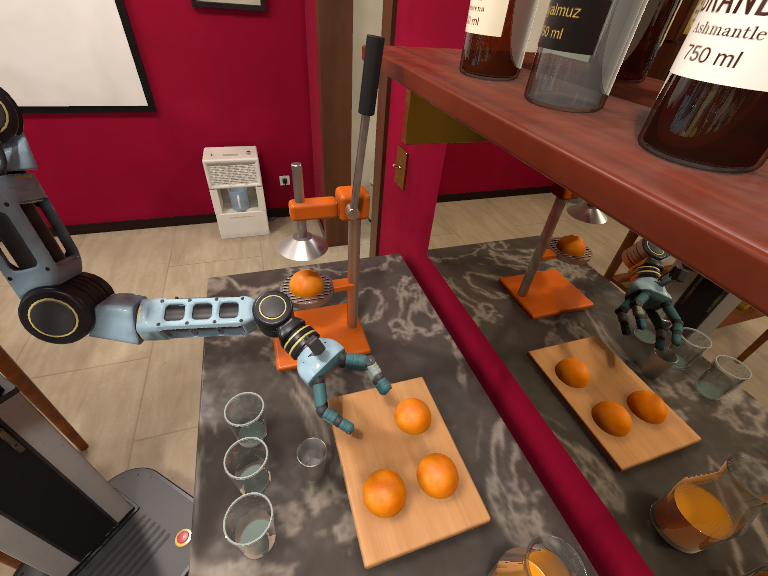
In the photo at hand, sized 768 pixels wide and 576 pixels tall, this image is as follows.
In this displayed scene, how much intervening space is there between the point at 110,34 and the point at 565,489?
2.995 m

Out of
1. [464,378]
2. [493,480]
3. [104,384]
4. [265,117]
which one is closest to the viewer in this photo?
[493,480]

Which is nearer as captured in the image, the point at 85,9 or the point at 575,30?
the point at 575,30

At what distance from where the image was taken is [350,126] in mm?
2292

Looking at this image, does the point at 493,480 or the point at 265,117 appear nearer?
the point at 493,480

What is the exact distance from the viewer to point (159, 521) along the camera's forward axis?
113.2cm

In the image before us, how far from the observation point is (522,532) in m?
0.602

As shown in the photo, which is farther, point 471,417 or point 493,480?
point 471,417

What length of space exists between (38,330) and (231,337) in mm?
385

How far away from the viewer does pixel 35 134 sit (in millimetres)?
2271

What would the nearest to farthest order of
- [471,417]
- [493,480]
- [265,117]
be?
[493,480] → [471,417] → [265,117]

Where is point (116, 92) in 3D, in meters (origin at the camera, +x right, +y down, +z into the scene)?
(-1.668, -1.219, 2.245)

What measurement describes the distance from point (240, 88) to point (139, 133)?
74.6cm

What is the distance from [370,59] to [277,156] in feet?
8.354

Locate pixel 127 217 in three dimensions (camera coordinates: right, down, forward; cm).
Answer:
(-195.8, -53.8, 275.0)

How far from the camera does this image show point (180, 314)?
0.585 metres

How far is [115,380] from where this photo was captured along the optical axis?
5.845 feet

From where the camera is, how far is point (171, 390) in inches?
69.34

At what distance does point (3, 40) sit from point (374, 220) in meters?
2.349

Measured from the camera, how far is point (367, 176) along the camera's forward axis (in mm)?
3155

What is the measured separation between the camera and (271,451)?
675 millimetres

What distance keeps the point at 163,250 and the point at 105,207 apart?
0.549m

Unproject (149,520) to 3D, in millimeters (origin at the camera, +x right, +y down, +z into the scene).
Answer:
(-737, 730, 1131)
